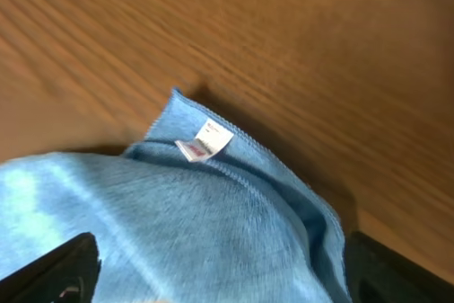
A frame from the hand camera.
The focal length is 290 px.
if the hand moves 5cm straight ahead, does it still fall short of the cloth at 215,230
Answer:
yep
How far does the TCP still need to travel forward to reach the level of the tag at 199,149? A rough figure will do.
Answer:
12cm more.
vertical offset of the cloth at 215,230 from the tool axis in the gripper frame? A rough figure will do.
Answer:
The gripper should go 6cm down.
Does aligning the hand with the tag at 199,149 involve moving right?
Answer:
nope
